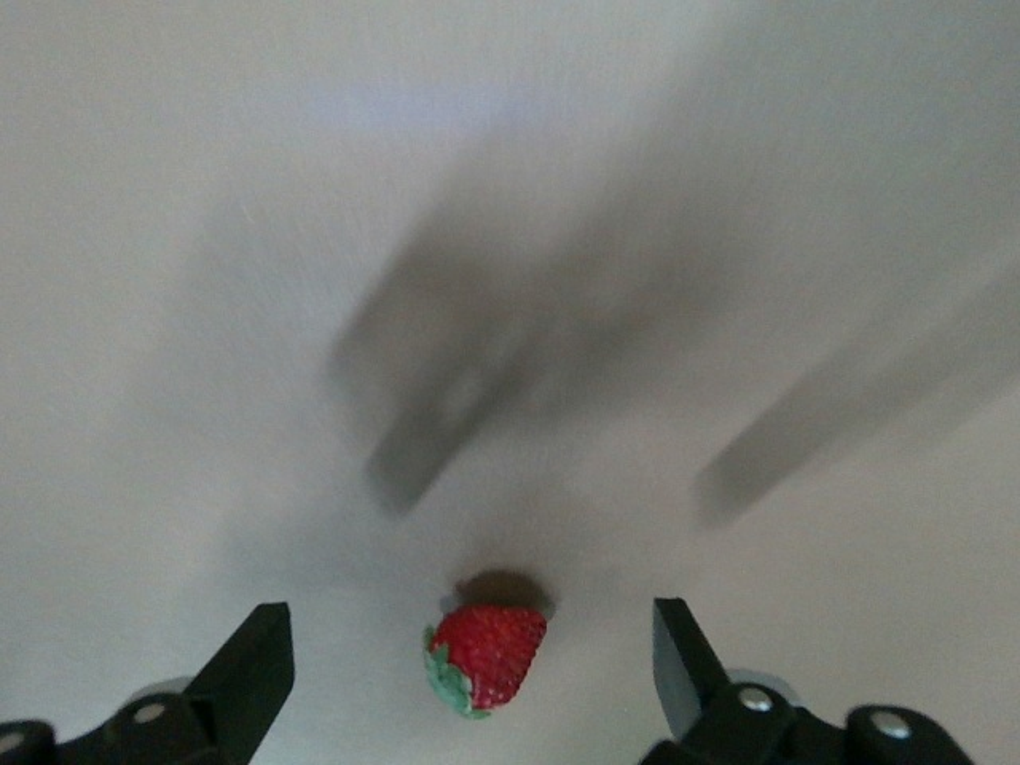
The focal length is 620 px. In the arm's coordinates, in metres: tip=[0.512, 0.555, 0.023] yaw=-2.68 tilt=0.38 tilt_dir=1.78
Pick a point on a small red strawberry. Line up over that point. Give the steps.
Small red strawberry: pixel (480, 652)
Going straight down, the gripper lands at: (488, 530)
Offset right in the image ≈ -0.001 m
Offset up in the image ≈ -0.032 m
Image right, in the arm's axes = (cos(yaw), sin(yaw)) = (cos(-2.68), sin(-2.68)) = (-0.895, -0.445)
Image up, in the arm's axes = (-sin(yaw), cos(yaw)) = (0.445, -0.895)
Move = offset right × image right + offset up × image up = -0.001 × (-0.895, -0.445) + (-0.032) × (0.445, -0.895) = (-0.013, 0.029) m
Target = tip + move = (0.512, 0.555) + (-0.013, 0.029) = (0.499, 0.584) m
Length of the move = √((-0.013)² + 0.029²) = 0.032 m
Lined up already (within 0.02 m)? 0.032 ≥ 0.02, so no
